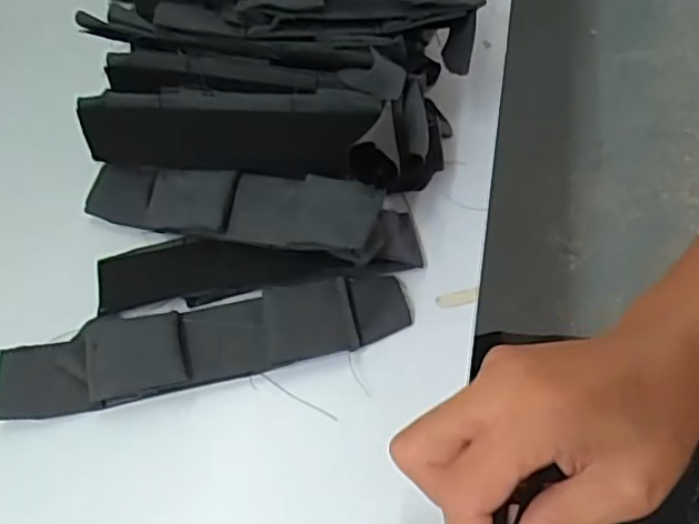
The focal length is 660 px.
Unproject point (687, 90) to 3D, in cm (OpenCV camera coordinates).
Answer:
(84.0, -42.7, 158.2)

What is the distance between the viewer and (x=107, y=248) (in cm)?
44.4

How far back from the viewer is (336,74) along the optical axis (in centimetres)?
39.7

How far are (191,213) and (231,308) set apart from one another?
66mm

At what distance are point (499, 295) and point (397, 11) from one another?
3.413 feet

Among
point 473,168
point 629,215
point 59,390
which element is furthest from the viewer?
point 629,215

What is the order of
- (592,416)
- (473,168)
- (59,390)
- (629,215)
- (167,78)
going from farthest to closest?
(629,215)
(473,168)
(167,78)
(59,390)
(592,416)

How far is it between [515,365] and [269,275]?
0.703 feet

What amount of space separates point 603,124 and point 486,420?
1729mm

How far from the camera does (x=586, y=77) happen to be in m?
1.703

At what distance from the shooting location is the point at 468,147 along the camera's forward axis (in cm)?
48.0

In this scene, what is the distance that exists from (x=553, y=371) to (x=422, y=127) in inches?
8.64

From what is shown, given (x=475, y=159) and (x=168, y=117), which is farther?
(x=475, y=159)

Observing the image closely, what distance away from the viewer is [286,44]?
1.294 ft

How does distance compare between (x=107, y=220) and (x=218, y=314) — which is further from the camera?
(x=107, y=220)

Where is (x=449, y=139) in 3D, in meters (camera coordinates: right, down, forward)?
(0.075, -0.092, 0.484)

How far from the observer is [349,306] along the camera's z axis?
0.395 meters

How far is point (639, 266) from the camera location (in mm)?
1343

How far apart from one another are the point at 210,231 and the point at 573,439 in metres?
0.268

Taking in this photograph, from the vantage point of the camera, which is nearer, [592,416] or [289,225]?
[592,416]

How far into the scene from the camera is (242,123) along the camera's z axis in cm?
40.2

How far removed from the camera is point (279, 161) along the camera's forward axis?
416 millimetres

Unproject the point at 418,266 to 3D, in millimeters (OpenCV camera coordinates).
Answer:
(44, 3, 414)
